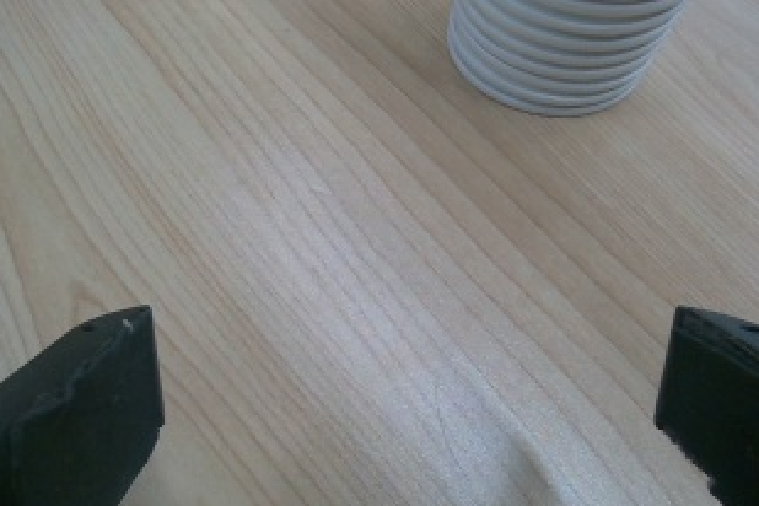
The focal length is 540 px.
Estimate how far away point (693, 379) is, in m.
0.082
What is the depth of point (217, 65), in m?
0.189
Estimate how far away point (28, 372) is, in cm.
6.8
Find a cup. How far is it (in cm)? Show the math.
Location: (553, 55)
Opposite edges: (453, 57), (652, 57)
Apparent span = 652 - 453 = 199 px
True span ≈ 6.4 cm
Depth = focal length · true span / apparent span = 540 · 6.4 / 199 = 17.4 cm
